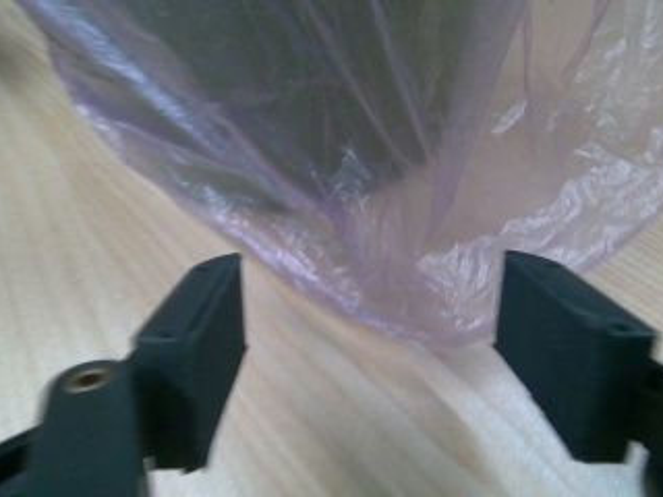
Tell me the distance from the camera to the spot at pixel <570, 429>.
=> 0.071 meters
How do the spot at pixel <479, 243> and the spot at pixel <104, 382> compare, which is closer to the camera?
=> the spot at pixel <104, 382>
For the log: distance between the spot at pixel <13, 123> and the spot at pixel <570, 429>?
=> 0.267 meters
